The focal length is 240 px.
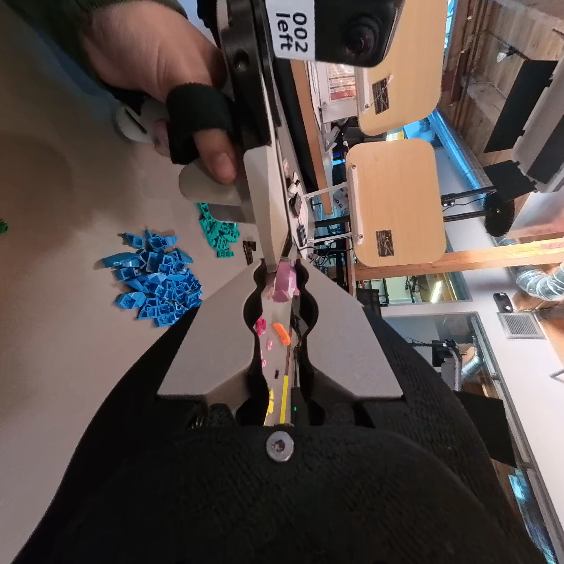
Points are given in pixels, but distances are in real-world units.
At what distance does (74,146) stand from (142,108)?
49 mm

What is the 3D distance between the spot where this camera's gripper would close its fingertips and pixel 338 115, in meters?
0.802

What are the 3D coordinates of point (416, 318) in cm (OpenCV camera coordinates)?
(218.2, 59.1, 382.5)

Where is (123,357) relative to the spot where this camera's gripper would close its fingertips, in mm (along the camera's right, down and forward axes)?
(-111, 66, 12)

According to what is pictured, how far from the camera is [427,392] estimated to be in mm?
64

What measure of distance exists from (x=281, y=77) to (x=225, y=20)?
628 mm

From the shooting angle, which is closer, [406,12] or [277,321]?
[277,321]

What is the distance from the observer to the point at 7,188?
0.118 metres

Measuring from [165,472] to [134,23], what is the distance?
183 millimetres

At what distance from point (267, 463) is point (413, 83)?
87.9 cm

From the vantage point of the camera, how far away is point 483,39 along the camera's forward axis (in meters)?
4.271

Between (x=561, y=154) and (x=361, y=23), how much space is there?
0.802 m

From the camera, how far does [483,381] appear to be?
3598 millimetres

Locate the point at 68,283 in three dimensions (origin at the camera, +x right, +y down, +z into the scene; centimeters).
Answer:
(-12.5, 0.1, 13.9)

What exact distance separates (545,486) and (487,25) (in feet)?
22.385

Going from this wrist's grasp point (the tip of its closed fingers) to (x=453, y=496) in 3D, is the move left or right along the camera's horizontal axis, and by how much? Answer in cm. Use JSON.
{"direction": "right", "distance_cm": 3.2}

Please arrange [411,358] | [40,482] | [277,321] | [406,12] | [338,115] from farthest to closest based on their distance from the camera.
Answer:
[338,115], [406,12], [277,321], [40,482], [411,358]

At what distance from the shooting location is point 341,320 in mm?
88

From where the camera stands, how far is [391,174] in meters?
0.634

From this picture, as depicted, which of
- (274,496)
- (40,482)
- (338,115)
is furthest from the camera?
(338,115)

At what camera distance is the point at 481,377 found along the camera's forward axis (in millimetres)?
3658

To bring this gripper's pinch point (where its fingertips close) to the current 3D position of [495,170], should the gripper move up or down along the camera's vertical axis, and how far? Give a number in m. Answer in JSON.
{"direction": "up", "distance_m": 0.345}

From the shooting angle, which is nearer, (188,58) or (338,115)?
(188,58)

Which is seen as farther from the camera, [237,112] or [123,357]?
[123,357]

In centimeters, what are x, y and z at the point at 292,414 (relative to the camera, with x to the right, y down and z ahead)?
(2.1, 26.4, 47.2)

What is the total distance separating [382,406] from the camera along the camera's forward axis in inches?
2.41

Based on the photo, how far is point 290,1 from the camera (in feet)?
0.457
